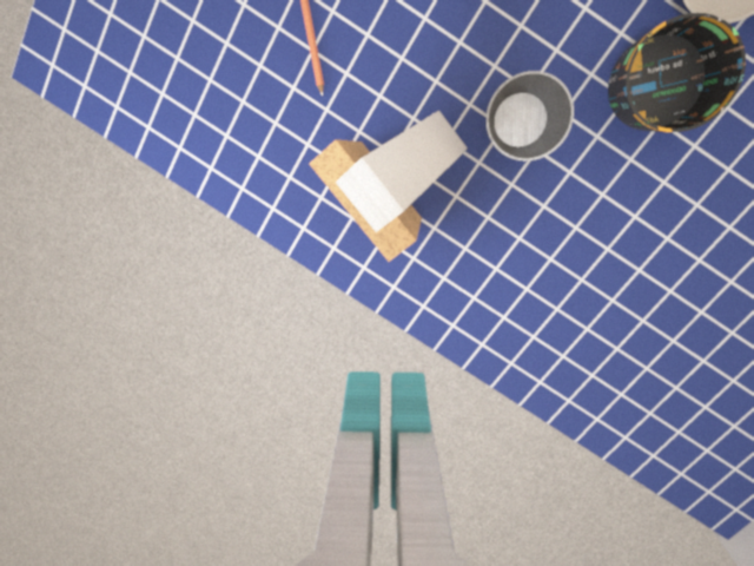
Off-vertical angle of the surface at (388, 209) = 68°
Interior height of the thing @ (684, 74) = 59mm
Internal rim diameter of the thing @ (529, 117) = 86mm
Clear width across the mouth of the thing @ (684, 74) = 104mm
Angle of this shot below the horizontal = 72°
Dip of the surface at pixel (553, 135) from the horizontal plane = 77°
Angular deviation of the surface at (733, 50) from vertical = 2°
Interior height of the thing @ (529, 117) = 57mm
